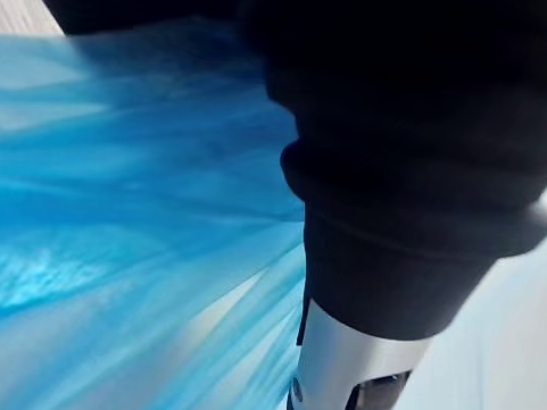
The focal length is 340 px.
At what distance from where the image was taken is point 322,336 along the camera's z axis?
16.6 cm

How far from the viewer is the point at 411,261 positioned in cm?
13.7

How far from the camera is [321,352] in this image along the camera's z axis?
0.17 meters

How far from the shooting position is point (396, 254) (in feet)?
0.43

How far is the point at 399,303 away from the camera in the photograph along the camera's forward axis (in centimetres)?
14.1

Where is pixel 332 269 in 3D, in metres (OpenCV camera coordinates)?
(0.021, 0.023, 0.120)

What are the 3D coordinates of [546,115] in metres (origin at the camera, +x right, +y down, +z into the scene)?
(0.101, -0.033, 0.128)

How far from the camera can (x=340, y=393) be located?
0.607ft

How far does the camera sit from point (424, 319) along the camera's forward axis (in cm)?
14.9

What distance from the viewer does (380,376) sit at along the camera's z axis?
171 mm

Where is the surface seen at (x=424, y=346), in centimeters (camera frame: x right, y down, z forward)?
(7.2, 6.7, 15.5)

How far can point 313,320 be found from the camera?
6.33 inches
